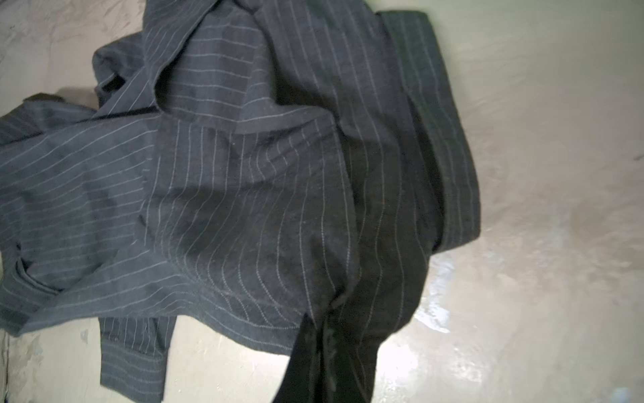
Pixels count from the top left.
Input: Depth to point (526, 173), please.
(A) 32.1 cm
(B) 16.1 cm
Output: B
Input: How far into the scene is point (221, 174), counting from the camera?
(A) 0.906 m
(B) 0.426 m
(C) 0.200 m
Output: C
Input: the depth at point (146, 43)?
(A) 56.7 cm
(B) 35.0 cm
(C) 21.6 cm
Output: C
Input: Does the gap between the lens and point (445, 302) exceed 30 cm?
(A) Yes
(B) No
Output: B
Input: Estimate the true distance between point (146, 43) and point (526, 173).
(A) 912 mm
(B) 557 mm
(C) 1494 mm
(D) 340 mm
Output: D
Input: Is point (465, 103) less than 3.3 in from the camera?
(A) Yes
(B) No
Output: B
